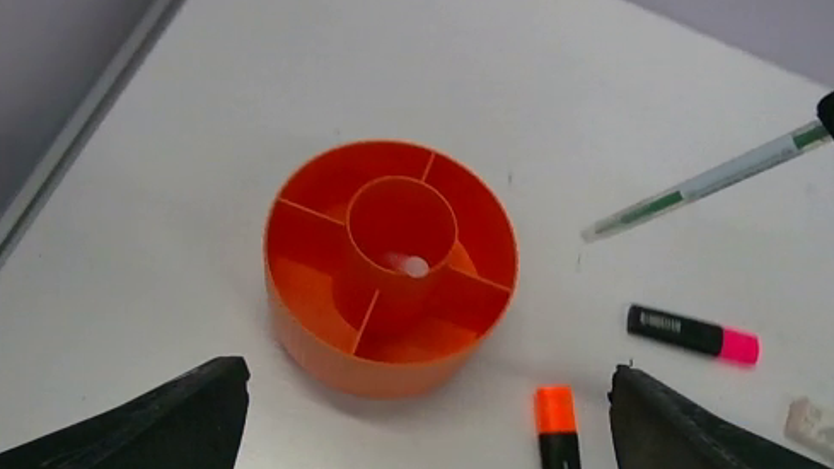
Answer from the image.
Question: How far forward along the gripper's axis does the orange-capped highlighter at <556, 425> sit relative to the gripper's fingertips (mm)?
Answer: 143 millimetres

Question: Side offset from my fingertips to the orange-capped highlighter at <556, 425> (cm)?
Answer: 7.6 centimetres to the right

